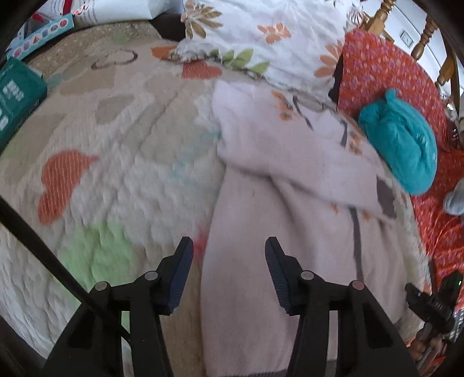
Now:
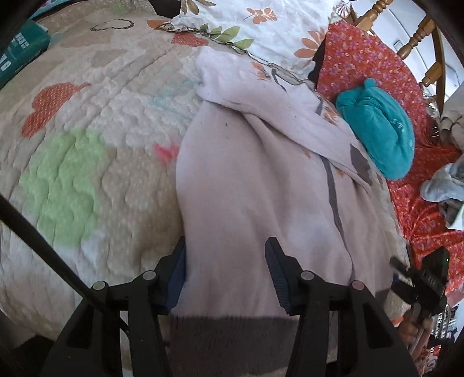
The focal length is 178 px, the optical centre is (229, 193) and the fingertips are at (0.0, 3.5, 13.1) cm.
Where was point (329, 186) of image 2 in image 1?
[355, 238]
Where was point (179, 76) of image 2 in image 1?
[195, 128]
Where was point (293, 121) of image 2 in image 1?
[321, 173]
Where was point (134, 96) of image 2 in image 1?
[151, 167]
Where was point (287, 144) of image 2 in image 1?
[316, 204]
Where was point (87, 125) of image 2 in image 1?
[107, 215]
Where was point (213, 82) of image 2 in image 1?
[234, 138]
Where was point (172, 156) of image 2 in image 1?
[202, 248]
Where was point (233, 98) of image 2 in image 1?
[259, 159]
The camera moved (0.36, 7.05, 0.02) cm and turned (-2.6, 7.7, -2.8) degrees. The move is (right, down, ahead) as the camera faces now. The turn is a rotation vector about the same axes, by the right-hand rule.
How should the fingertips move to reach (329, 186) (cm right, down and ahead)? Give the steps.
Match in image 1: (355, 238)
Lens distortion: too large to triangulate
Estimated depth ≈ 21.8 cm
Right of the camera ≈ 13.8 cm
Down from the camera ≈ -1.1 cm
From the fingertips = (right, down, depth) − fingertips = (13.8, -1.1, 21.8) − (0.0, 3.5, 13.1) = (13.8, -4.6, 8.7) cm
Between the fingers? no
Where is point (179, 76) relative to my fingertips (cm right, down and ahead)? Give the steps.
Match in image 1: (195, 128)
Lens distortion: too large to triangulate
Estimated depth ≈ 20.6 cm
Right of the camera ≈ -7.2 cm
Down from the camera ≈ -16.7 cm
From the fingertips = (right, down, depth) − fingertips = (-7.2, -16.7, 20.6) − (0.0, 3.5, 13.1) = (-7.2, -20.2, 7.5) cm
Between the fingers? no
